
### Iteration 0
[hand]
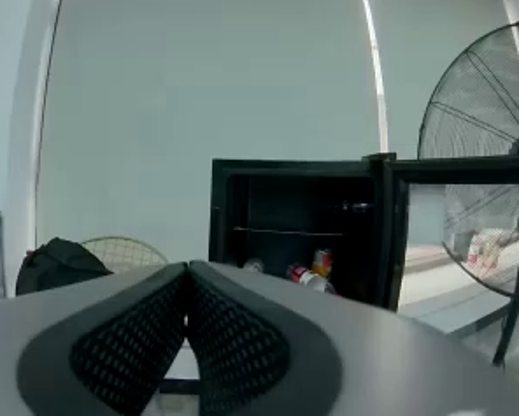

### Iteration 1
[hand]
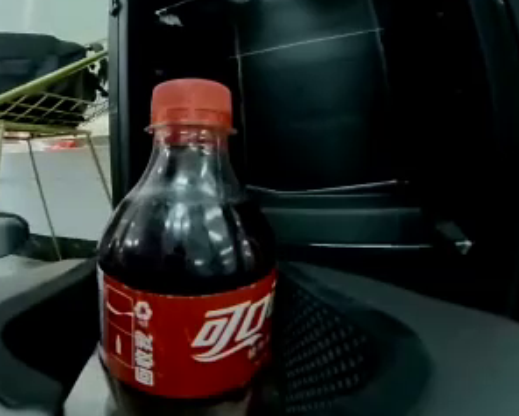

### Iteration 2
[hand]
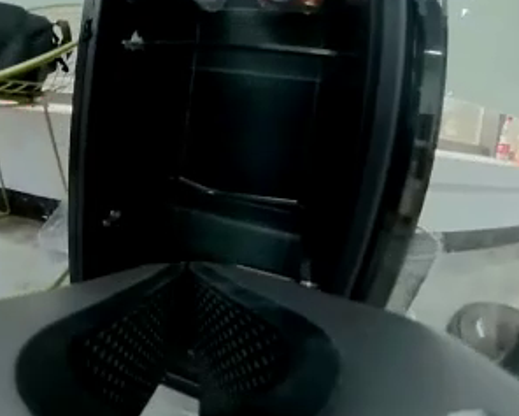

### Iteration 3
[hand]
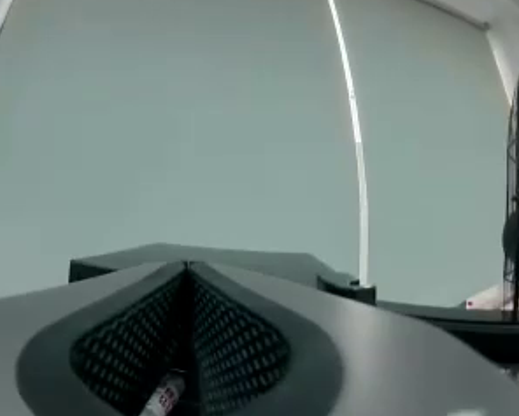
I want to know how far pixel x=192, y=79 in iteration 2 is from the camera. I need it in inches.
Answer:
20.8
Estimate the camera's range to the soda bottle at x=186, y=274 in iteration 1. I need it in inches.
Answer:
2.7
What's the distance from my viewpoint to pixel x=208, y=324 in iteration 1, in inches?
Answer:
2.9
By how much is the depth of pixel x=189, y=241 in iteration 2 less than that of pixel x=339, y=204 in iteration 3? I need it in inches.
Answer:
25.2
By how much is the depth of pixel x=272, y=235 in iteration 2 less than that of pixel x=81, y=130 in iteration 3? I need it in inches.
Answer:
13.7
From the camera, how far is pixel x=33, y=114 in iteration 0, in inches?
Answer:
37.7
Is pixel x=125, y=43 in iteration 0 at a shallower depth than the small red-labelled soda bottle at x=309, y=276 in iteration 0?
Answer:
no
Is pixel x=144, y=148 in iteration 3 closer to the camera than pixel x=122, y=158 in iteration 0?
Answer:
yes
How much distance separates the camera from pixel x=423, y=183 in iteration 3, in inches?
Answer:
51.9
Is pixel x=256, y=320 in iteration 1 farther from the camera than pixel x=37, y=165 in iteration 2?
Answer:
no
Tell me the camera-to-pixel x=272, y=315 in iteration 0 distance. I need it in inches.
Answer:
3.3
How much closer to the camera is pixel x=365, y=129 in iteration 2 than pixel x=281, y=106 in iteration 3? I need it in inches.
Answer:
33.1
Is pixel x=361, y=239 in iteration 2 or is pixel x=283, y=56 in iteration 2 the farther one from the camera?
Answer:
pixel x=283, y=56 in iteration 2
